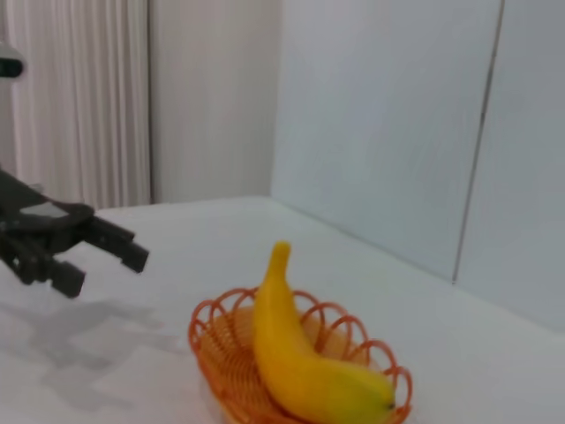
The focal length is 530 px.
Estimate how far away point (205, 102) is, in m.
1.472
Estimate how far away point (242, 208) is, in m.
0.868
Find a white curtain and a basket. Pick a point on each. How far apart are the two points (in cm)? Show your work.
White curtain: pixel (79, 97), depth ~ 167.2 cm
Basket: pixel (215, 340), depth ~ 41.1 cm
Gap in the image plane ~ 74.7 cm
Depth gap = 167.2 - 41.1 = 126.1 cm
Total distance = sqrt(gap in the image plane**2 + depth gap**2) = sqrt(74.7**2 + 126.1**2) = 146.6 cm
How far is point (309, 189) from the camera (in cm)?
85.2
